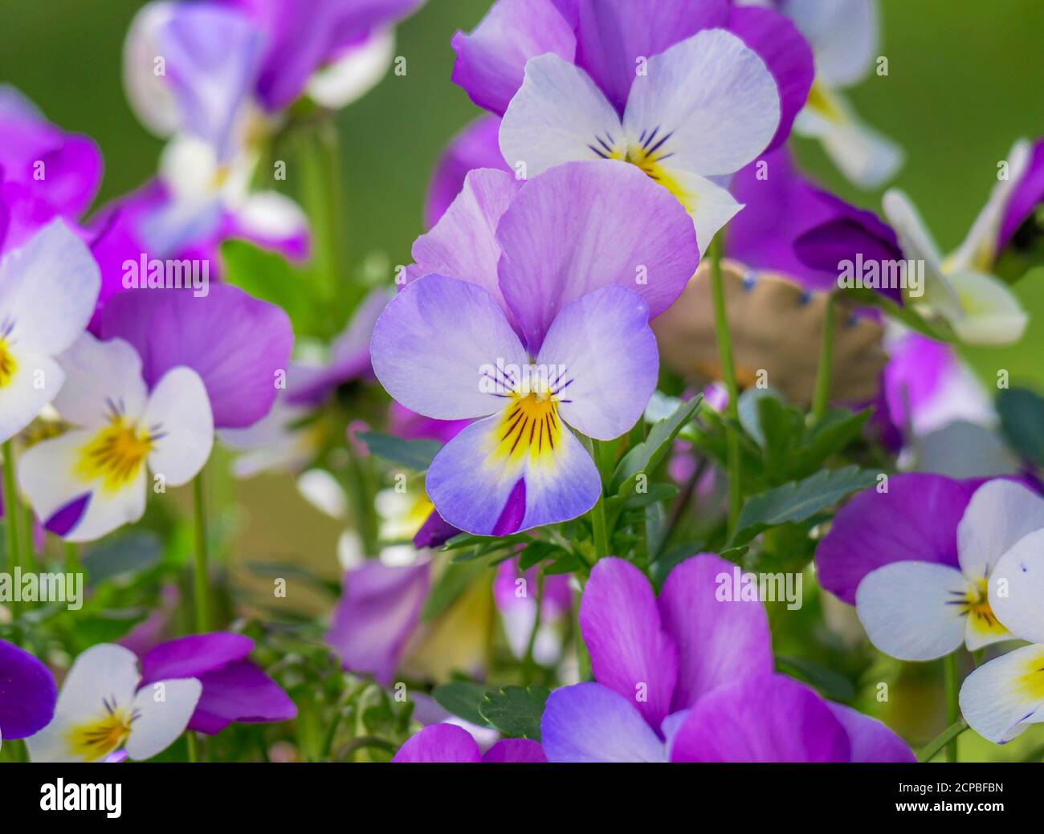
Actual length of the pansy flower near (533, 333), please.
Answer:
45mm
What's the minimum gripper opening that fits around the pansy flower near (533, 333)?
Answer:
30mm
Figure out whether the pansy flower near (533, 333) or the yellow flower center near (115, 454) is nearer the camera.
Answer:
The pansy flower
Would the side petal near (591, 242) go between two walls 9mm apart?
Answer:
Nope
closer one? the side petal near (591, 242) / the green stem near (729, 381)
Answer:
The side petal
Give me the width of the yellow flower center near (115, 454), please.
Answer:
10mm
